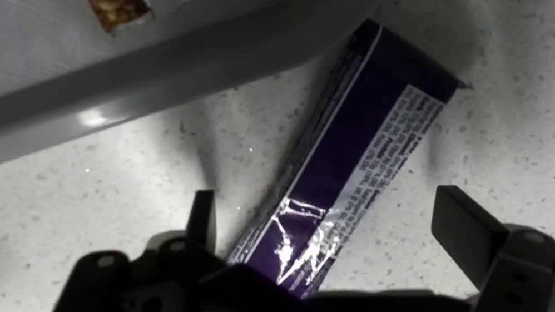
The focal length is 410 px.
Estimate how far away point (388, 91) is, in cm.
14.0
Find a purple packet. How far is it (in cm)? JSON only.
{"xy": [391, 88], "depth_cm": 14.0}
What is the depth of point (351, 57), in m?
0.14
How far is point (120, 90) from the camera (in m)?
0.14
